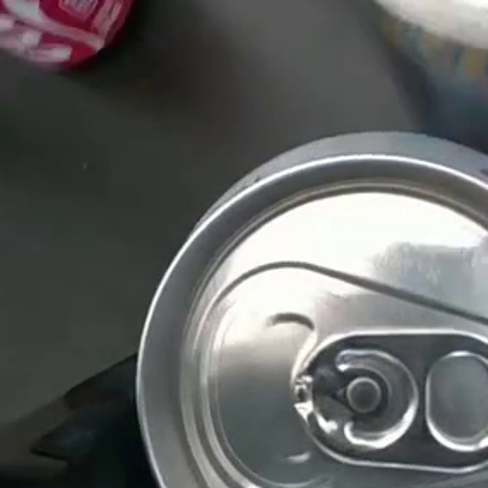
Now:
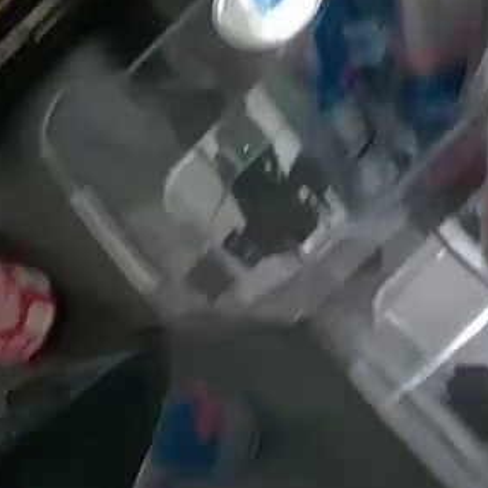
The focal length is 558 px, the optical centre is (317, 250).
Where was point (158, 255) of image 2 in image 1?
out of view
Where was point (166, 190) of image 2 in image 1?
out of view
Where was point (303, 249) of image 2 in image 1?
out of view
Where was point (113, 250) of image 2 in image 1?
out of view
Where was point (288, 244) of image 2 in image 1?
out of view
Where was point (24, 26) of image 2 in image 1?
out of view
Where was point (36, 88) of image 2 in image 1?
out of view
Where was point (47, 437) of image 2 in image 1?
on the gripper
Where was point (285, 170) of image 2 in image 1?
out of view
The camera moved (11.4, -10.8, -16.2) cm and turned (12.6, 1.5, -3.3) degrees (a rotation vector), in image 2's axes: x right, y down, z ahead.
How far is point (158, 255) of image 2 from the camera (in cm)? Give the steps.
In image 1: out of view, so can't triangulate
Depth by eye ≈ 38.9 cm
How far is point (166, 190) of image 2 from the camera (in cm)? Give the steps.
In image 1: out of view, so can't triangulate
Depth by eye ≈ 39.9 cm
